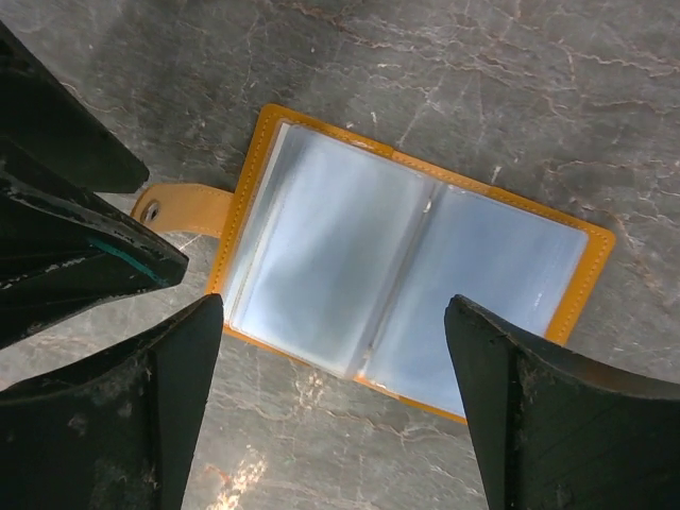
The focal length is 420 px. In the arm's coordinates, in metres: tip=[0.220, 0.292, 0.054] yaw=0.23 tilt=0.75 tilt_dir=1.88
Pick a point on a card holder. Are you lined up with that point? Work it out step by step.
Card holder: at (351, 243)
Spot straight below the gripper: (338, 286)
Offset right in the picture: about 0.007 m
Offset up in the picture: about 0.019 m
Picture right, in the arm's axes = (cos(yaw), sin(yaw)) = (cos(0.23), sin(0.23)) = (0.974, 0.228)
Picture up, in the arm's axes = (-sin(yaw), cos(yaw)) = (-0.228, 0.974)
Move = offset right * picture right + offset up * picture up = 0.007 * (0.974, 0.228) + 0.019 * (-0.228, 0.974) = (0.002, 0.020) m
Target = tip + move = (0.220, 0.292) + (0.002, 0.020) = (0.222, 0.312) m
Distance to move = sqrt(0.002^2 + 0.020^2) = 0.02010 m
Lined up (within 0.02 m)? 0.02010 >= 0.02, so no
